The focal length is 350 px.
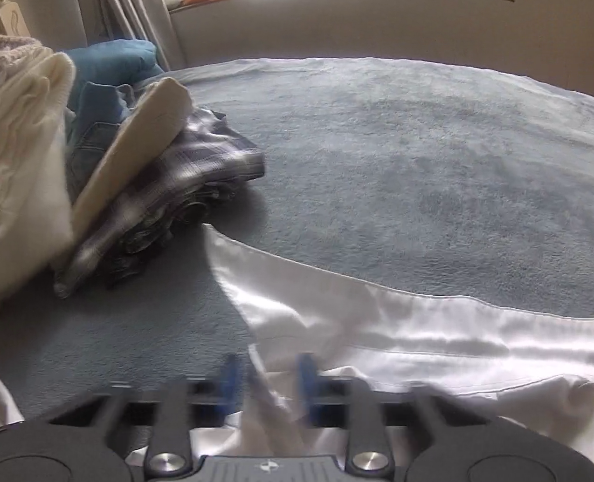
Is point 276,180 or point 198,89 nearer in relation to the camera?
point 276,180

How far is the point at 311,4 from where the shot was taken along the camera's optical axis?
1.10 m

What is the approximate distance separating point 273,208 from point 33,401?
0.28m

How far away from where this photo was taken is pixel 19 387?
8.38 inches

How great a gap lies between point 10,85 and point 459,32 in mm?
1287

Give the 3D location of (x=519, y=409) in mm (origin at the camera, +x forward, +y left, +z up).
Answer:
(154, -131, -91)

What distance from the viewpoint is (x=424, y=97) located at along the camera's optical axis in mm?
463

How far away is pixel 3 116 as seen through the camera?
0.812 feet

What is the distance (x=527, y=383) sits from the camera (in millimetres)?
161

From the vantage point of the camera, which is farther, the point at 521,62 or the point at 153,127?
the point at 521,62

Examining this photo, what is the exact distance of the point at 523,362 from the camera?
0.18m

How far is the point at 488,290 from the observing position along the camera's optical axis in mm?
227

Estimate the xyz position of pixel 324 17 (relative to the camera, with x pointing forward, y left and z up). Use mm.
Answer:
(1117, -116, 844)

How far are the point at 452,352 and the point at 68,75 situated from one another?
1.451 ft

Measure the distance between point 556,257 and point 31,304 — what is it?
19.80 inches

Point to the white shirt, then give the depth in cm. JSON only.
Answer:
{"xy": [412, 332], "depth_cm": 20.4}

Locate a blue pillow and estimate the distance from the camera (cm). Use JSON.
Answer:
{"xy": [114, 62], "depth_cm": 63.1}

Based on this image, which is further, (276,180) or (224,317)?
(276,180)

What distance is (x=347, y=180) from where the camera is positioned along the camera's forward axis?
337mm
